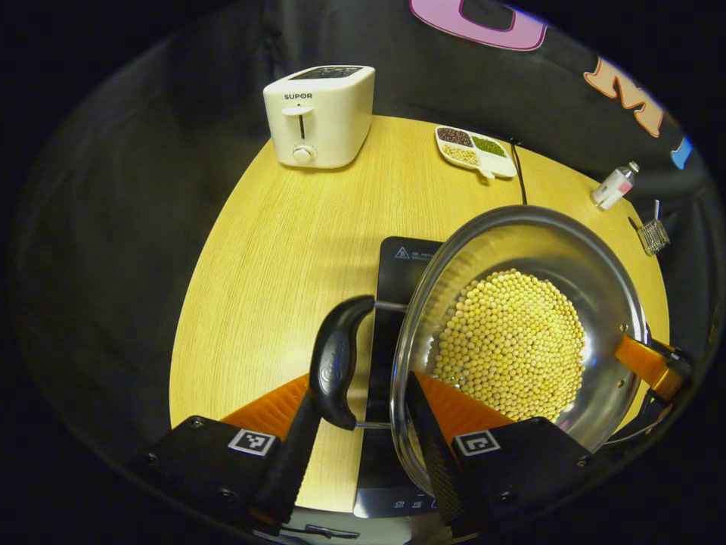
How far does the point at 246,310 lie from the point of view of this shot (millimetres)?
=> 234 millimeters
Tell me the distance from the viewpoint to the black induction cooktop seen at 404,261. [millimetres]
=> 216 millimeters
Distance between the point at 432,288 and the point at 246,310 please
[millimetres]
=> 197 millimeters
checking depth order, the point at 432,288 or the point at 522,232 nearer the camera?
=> the point at 432,288
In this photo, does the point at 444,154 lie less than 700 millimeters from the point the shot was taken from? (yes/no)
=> yes
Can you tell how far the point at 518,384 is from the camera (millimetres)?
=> 159 millimeters
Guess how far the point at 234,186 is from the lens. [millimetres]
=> 318 millimeters
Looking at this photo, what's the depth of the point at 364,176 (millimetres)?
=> 336 millimeters
